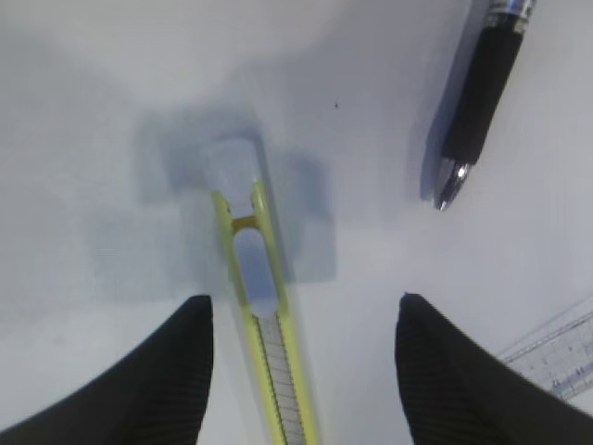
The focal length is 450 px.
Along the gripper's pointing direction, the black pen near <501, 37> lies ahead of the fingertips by 3.9 centimetres.
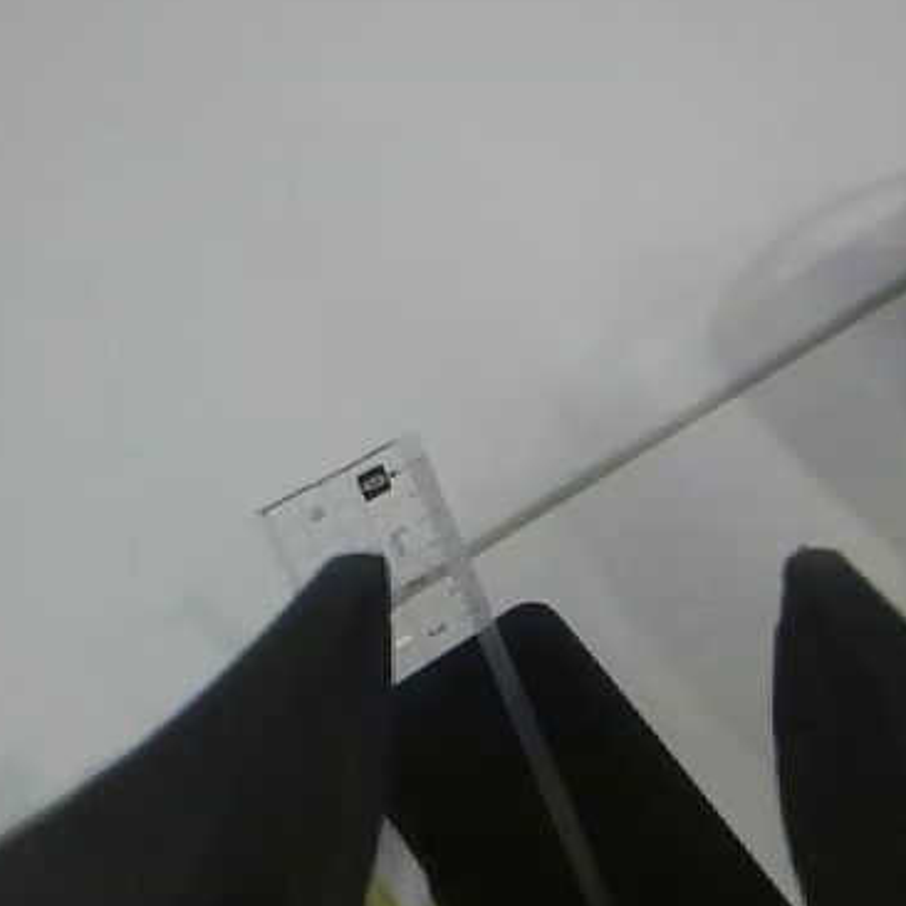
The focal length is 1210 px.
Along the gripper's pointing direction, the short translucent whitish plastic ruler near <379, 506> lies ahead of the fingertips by 7.7 centimetres.
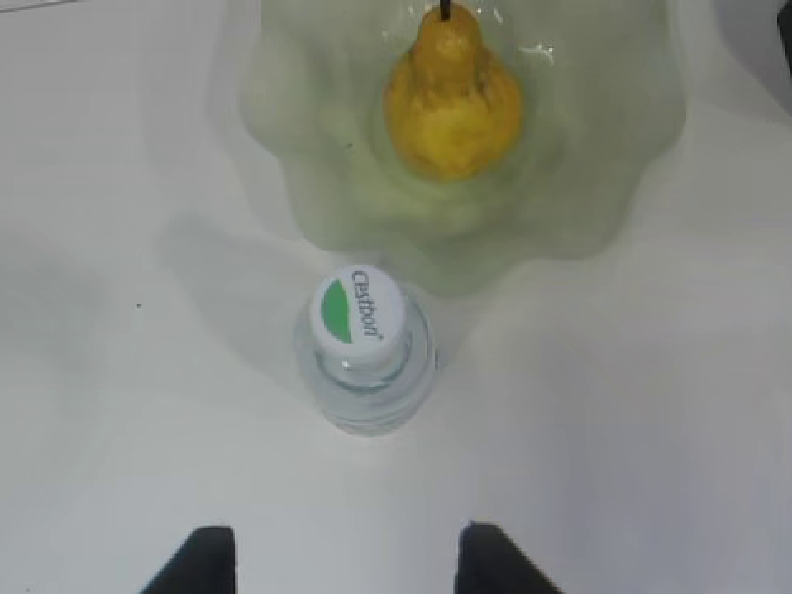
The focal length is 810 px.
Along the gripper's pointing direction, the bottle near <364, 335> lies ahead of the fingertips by 14.8 centimetres.
